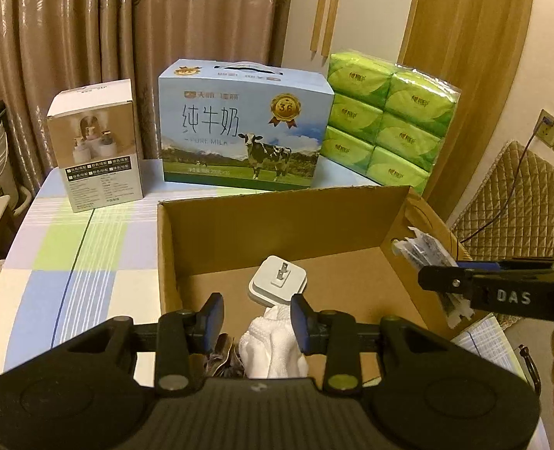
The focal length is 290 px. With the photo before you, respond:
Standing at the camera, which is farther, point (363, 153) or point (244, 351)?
point (363, 153)

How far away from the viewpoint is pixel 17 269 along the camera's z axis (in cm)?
30.3

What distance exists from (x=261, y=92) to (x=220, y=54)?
37.60 inches

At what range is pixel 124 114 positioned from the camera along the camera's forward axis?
34.8cm

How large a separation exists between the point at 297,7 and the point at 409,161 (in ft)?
2.800

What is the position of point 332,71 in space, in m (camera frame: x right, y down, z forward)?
(0.115, -0.310, 0.521)

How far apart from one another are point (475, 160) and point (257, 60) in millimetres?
1007

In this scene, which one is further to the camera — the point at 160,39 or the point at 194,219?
the point at 160,39

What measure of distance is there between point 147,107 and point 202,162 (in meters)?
0.947

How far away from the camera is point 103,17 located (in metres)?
0.791

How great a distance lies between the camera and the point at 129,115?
0.353 m

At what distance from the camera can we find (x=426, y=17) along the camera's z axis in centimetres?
44.6

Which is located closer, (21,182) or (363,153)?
(363,153)

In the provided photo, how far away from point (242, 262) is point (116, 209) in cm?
24.1

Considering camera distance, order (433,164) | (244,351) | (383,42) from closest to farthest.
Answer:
(244,351) → (433,164) → (383,42)

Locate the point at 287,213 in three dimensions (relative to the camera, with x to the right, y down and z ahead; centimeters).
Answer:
(1.2, -1.4, 34.1)

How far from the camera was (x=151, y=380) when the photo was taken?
10.21 inches

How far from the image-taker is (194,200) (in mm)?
285

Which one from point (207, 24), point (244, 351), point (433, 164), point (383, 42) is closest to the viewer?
point (244, 351)

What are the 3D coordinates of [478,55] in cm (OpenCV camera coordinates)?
(54.8, -45.2, 53.1)

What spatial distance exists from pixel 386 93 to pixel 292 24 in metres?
0.793

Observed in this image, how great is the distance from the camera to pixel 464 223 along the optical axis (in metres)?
0.832

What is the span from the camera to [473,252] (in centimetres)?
79.6
